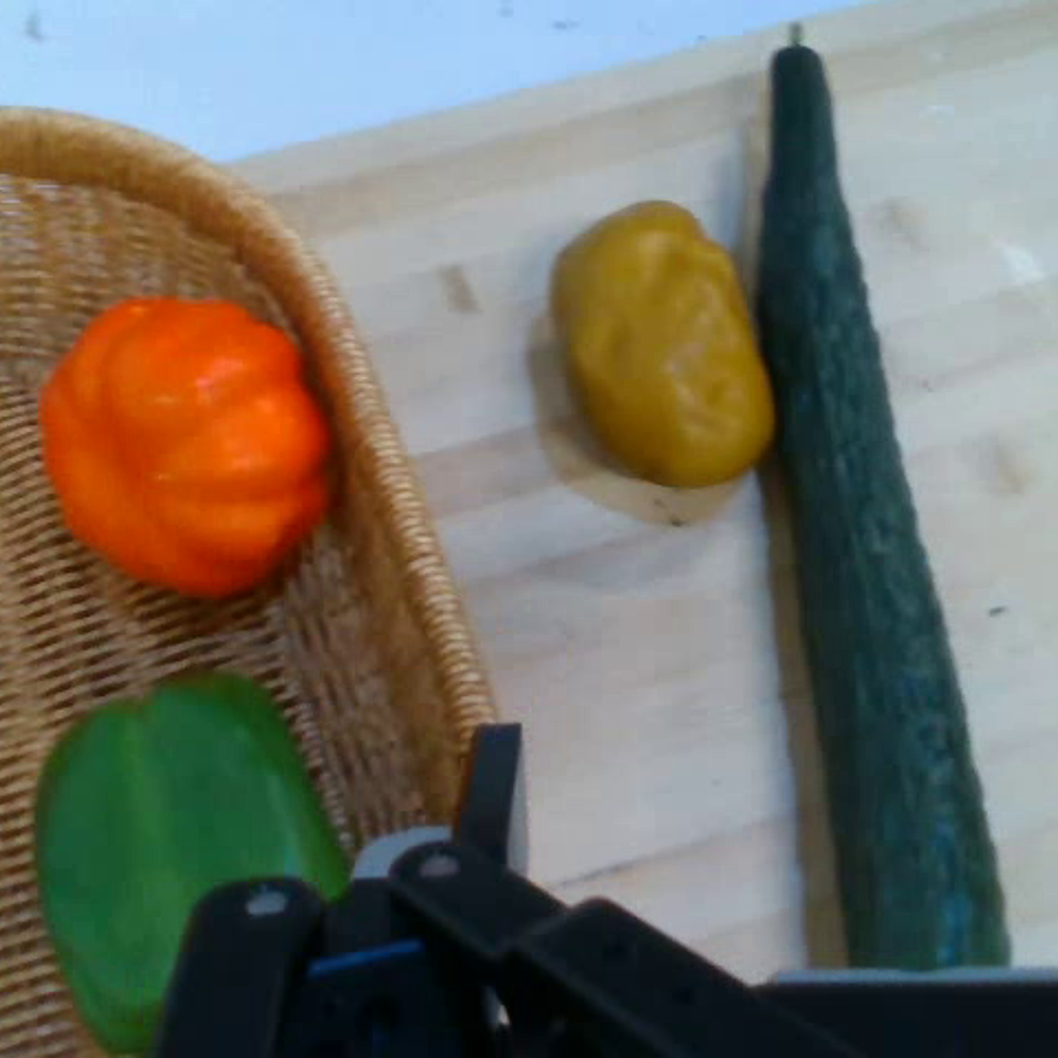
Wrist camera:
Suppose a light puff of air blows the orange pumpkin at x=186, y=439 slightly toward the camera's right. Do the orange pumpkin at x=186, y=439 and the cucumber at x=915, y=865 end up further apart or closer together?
closer together
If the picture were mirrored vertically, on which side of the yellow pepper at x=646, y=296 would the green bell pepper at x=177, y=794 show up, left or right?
left
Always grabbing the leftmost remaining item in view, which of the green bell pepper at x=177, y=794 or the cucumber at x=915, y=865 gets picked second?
the cucumber
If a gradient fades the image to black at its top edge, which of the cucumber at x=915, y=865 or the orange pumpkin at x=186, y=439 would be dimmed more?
the orange pumpkin
